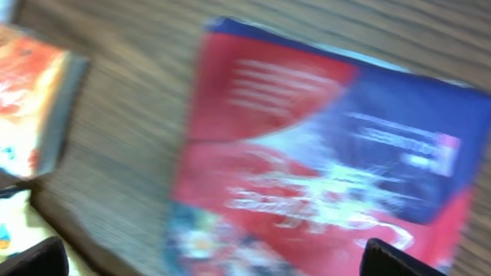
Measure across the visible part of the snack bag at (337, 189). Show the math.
Physical size ≈ 12.3 cm
Opposite edges: (186, 145), (463, 226)
Size in pixels = √((463 − 186)² + (226 − 145)²) = 289 px
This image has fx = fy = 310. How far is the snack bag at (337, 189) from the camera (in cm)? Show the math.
Distance from the camera = focal length × physical size / size in pixels = 310 × 12.3 / 289 = 13.2 cm
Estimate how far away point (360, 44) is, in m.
0.175
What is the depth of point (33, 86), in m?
0.161
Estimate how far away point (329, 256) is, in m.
0.135
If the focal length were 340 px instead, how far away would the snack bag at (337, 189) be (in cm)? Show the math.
Distance from the camera = focal length × physical size / size in pixels = 340 × 12.3 / 289 = 14.5 cm
